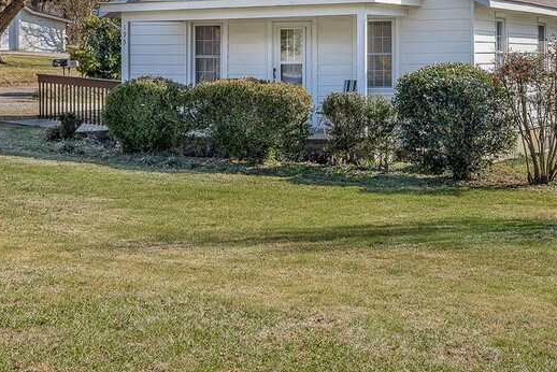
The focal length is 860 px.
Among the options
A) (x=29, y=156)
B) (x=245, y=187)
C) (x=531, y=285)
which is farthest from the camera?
(x=29, y=156)

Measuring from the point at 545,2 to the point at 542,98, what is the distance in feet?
24.1

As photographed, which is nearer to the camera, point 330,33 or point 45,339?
point 45,339

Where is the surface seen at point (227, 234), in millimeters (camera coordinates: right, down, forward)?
(-515, 484, 8905)

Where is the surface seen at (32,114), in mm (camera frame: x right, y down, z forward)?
(-6264, -1857, 22081)

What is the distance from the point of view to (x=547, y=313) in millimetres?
6108

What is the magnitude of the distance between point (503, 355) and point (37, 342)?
275 cm

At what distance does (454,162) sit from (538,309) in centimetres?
696

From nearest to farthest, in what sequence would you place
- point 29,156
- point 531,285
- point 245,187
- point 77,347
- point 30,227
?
point 77,347, point 531,285, point 30,227, point 245,187, point 29,156

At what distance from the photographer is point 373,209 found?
34.8ft

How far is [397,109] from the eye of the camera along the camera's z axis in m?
13.4

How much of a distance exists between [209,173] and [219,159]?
129cm

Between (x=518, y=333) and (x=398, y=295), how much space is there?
1.14m

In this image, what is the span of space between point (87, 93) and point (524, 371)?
15308mm

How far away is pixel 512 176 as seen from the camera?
13.4m

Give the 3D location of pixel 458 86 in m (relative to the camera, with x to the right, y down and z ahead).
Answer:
(2.72, -1.50, 12.76)

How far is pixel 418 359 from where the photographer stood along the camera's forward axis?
199 inches

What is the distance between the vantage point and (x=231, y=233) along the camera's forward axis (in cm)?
897

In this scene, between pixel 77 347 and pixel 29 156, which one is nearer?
pixel 77 347

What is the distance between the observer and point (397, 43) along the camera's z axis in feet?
52.2

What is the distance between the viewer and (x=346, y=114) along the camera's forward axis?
14.1 metres

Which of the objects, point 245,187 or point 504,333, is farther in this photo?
point 245,187

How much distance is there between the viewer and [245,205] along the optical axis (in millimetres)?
10728
